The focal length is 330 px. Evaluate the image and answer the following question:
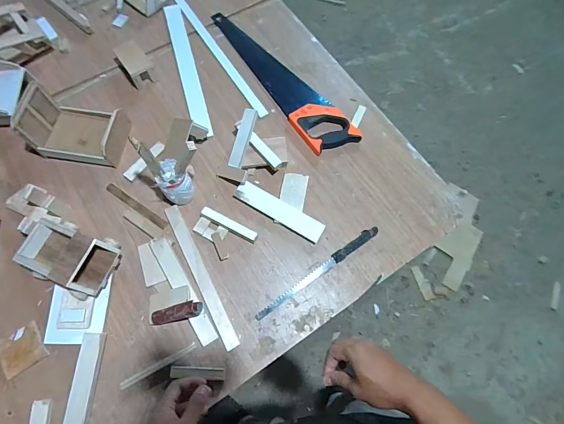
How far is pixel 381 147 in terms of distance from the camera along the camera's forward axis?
78.3cm

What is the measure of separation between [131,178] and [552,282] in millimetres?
1682

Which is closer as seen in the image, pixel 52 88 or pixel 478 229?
pixel 52 88

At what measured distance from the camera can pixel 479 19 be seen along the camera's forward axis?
1840 millimetres

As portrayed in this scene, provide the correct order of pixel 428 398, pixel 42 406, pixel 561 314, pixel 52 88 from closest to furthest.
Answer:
pixel 428 398
pixel 42 406
pixel 52 88
pixel 561 314

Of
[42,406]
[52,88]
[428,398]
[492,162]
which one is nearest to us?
[428,398]

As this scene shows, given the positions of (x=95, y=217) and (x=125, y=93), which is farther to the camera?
(x=125, y=93)

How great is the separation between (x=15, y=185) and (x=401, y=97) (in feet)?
5.578

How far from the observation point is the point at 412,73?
5.831ft

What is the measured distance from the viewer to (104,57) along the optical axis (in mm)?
856

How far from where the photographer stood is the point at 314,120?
775 mm

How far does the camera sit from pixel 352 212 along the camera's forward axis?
73.2 cm

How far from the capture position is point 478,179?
1.569 metres

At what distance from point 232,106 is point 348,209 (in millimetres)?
373

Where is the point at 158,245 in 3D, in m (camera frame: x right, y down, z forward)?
(-0.245, 0.066, 0.660)

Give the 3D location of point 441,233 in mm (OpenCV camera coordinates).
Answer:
(347, 46, 722)

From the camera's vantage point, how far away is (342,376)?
463 mm

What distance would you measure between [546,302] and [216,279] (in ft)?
4.841

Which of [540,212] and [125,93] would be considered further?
[540,212]

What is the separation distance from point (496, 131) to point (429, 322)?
40.19 inches

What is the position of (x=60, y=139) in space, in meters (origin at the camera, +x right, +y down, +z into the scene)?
(-0.496, -0.161, 0.744)

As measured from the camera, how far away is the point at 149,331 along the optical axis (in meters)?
0.637

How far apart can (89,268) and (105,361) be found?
0.174 metres
